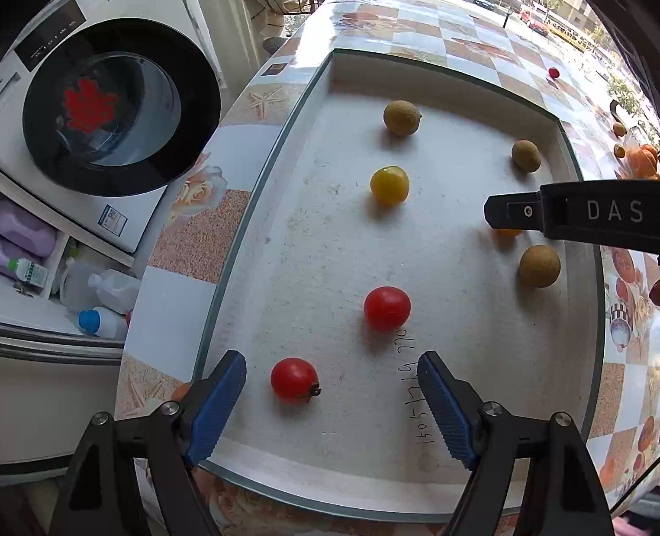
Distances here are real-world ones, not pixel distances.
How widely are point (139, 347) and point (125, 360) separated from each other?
0.057 ft

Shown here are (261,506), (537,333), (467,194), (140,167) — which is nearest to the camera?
(261,506)

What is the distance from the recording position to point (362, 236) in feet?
0.48

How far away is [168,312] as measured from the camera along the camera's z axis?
14.3 centimetres

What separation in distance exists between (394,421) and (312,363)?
0.05 m

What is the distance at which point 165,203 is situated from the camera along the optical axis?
32.23 inches

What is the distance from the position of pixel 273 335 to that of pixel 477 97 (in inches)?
9.49

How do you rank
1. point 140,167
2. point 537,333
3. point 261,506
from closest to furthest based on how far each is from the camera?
point 261,506 < point 537,333 < point 140,167

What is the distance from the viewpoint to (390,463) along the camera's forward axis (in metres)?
0.11

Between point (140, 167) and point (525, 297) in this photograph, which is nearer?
point (525, 297)

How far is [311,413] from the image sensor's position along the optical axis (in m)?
0.12

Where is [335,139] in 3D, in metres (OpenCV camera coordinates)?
(0.004, -0.091, 0.173)

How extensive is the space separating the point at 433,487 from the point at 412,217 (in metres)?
0.16

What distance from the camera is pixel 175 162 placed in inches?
21.00

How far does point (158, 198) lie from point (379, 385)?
3.151ft

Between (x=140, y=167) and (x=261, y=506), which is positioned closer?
(x=261, y=506)

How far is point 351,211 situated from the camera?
6.00 inches

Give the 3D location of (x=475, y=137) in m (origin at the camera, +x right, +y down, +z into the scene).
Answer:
(0.114, -0.105, 0.170)

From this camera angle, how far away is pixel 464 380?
12.0cm

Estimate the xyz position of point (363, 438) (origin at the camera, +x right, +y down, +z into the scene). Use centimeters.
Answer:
(1.7, 8.5, 11.4)

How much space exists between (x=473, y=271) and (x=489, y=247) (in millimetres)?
21

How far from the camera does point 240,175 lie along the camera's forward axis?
0.17 m
